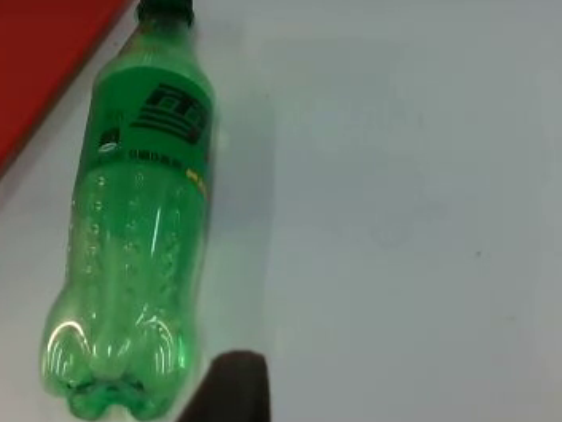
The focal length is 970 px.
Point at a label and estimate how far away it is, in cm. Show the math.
Position in the image: (150, 117)
Endpoints: (90, 119), (208, 135)
Span in the image = sqrt((208 - 90)^2 + (135 - 119)^2) = 119 px
Real span ≈ 5.6 cm
Distance from the camera = focal length * real span / span in the image = 970 * 5.6 / 119 = 45.6 cm
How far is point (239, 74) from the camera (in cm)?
54.6
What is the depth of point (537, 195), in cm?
48.3
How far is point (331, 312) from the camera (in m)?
0.445
